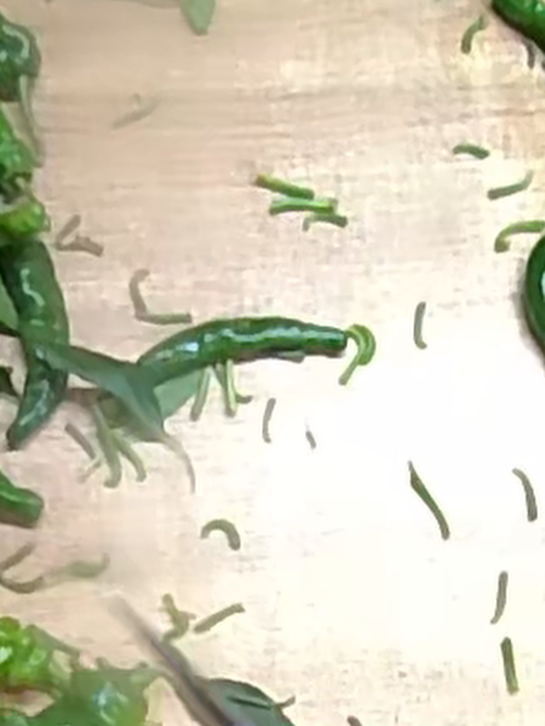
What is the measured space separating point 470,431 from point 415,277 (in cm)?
8.5

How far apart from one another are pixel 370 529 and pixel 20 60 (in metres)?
0.303

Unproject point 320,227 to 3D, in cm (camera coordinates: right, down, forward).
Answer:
(2.5, -6.9, 60.2)

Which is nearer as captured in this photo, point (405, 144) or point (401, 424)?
point (401, 424)

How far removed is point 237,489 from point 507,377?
15.0 cm

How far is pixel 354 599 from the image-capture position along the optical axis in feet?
1.743

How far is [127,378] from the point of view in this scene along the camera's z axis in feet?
1.821

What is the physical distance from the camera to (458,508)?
0.551m

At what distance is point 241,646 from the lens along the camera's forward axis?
1.703ft

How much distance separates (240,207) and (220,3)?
0.126 metres

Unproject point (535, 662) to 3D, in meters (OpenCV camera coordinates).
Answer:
(0.124, 0.141, 0.526)

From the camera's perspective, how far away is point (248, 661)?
0.517 metres

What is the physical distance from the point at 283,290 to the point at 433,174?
0.345 feet

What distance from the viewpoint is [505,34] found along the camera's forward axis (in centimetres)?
65.0

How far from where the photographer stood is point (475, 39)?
2.132 ft

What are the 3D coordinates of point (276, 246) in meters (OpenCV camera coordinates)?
(0.002, -0.059, 0.597)

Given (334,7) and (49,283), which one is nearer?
(49,283)

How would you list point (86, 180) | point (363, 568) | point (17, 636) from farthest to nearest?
point (86, 180), point (363, 568), point (17, 636)

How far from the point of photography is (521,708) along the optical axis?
0.518 metres

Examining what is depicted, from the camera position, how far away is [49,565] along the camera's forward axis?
53.1 centimetres

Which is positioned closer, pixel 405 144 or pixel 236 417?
pixel 236 417

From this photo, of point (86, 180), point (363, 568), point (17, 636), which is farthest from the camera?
point (86, 180)

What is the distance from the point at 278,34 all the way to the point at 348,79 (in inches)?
1.85
